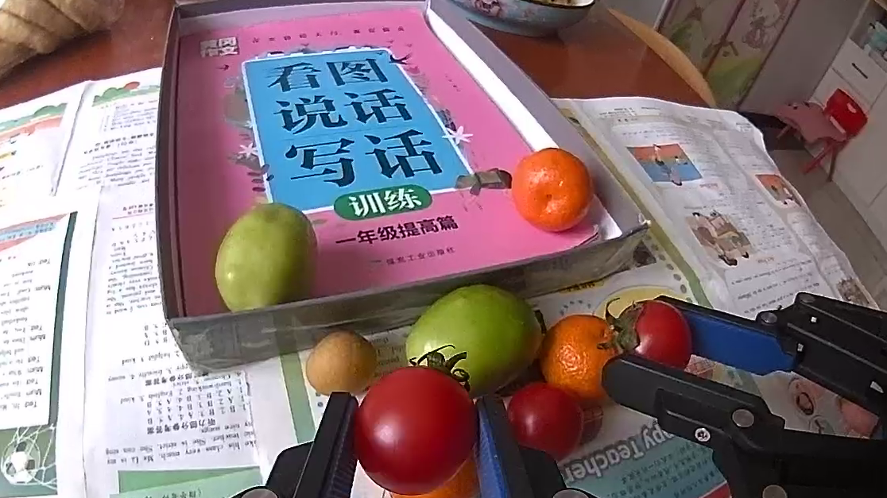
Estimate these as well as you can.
Sliding a ruler held flat across the picture from its top edge downward, which of the orange at (551,187) or the green fruit at (265,263) does the ruler reach first?
Answer:
the orange
Suppose the orange at (551,187) got nudged directly toward the red tomato at (415,420). Would it move to the left or right in the image?
Answer:
left
Would light from a torch held at the orange at (551,187) have to travel right or left across the picture to reach the red tomato at (415,420)?
Answer:
left
Measuring distance in pixels from the image's bottom edge, which of the orange at (551,187) or the red tomato at (415,420) is farther?
Answer:
the orange
To centre the green fruit at (265,263) by extending the frame, which side should I extend, left or right?
Answer:
left
Suppose the planner mirrors the frame horizontally. Which side, right or left, holds the green fruit at (265,263)?
Answer:
right
